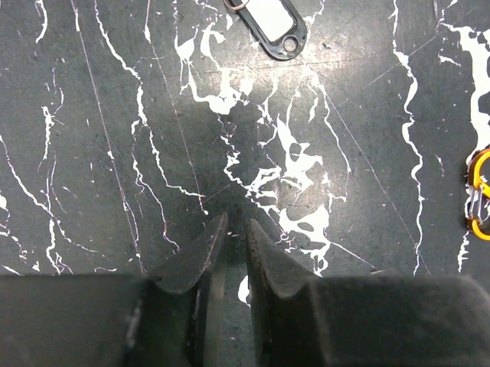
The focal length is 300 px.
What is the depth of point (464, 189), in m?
0.163
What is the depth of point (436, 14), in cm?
14.1
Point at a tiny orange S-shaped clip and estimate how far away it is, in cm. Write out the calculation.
Position in the image: (480, 186)
Endpoints: (478, 153), (478, 237)
Size in the image = 237 - 153 = 84 px
Actual size: about 4.7 cm
Distance from the camera = focal length * actual size / size in the image = 300 * 4.7 / 84 = 16.8 cm
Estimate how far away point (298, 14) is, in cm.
13.9
